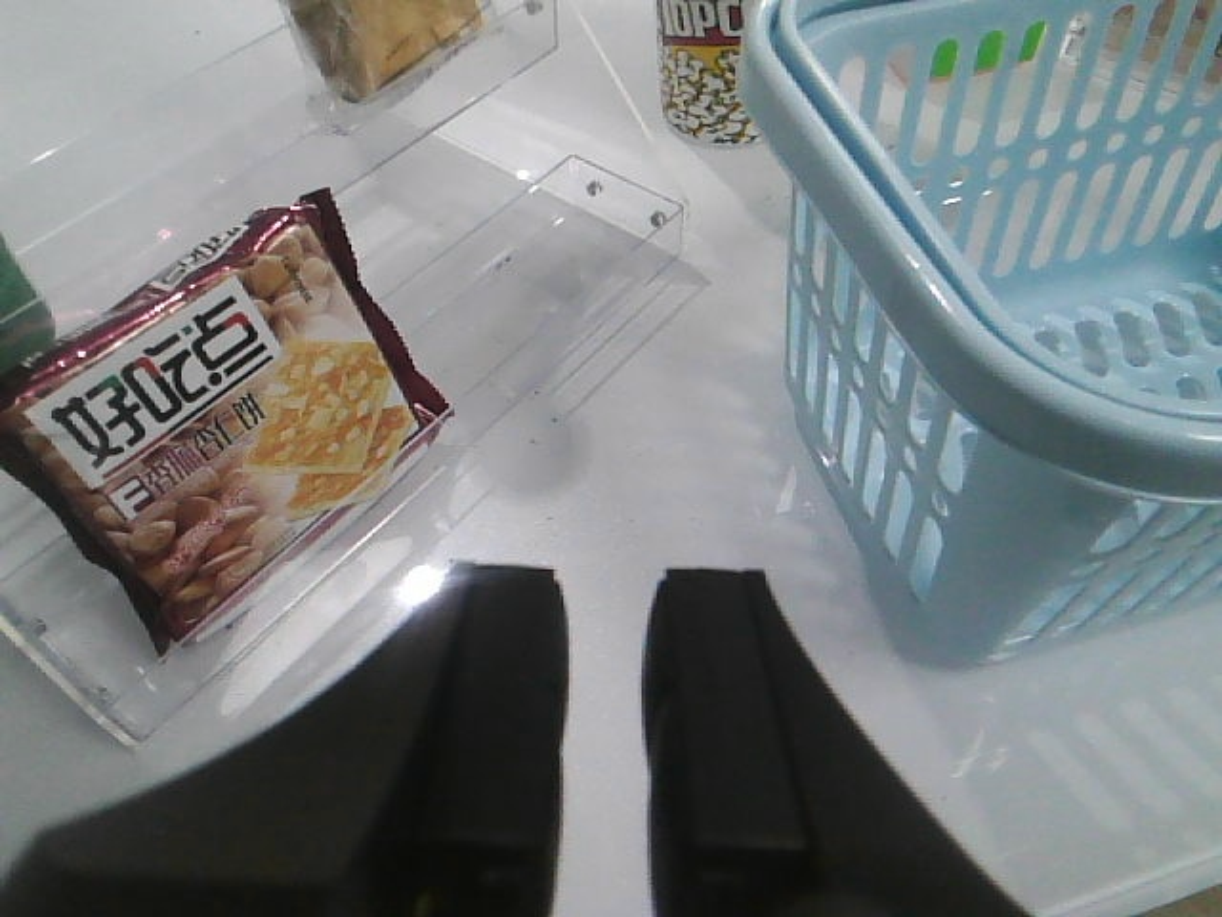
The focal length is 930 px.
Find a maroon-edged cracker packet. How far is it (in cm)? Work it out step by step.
Location: (249, 400)
Endpoints: (67, 528), (386, 315)
Span in pixels = √((386 - 67)² + (528 - 315)²) = 384 px
Actual span ≈ 13.8 cm
Depth = focal length · actual span / span in pixels = 930 · 13.8 / 384 = 33.4 cm
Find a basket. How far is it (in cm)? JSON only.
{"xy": [1003, 352], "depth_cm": 21.2}
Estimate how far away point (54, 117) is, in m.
0.620
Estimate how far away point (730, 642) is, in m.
0.097
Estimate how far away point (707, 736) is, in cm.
8.1
